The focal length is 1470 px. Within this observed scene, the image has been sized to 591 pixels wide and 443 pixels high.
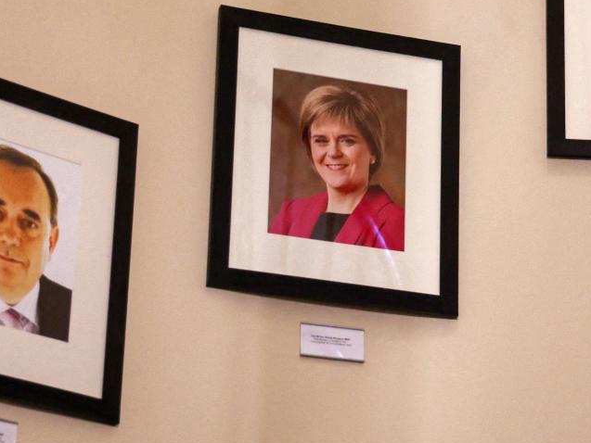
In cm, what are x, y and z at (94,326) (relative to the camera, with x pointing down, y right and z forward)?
(31, -60, 445)

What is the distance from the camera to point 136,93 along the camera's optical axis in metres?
4.73

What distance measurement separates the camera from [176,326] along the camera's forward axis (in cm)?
459

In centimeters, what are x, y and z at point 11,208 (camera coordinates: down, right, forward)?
(-4, -83, 439)

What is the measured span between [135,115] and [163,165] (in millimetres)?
181

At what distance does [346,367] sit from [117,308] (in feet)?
2.49

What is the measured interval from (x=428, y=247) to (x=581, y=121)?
713 millimetres

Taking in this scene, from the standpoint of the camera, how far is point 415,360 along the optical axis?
4745mm

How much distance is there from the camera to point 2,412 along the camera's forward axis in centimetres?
420

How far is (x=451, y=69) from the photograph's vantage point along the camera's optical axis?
503cm

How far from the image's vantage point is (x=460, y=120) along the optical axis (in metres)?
5.03

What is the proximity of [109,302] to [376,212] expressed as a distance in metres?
0.95

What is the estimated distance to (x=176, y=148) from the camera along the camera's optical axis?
15.6 ft

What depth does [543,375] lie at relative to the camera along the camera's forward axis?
4764 mm

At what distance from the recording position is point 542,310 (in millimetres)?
4841

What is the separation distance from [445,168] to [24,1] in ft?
4.82

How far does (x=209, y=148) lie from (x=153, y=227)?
0.33m

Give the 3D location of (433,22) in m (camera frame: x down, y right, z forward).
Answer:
(-0.69, 0.48, 5.11)
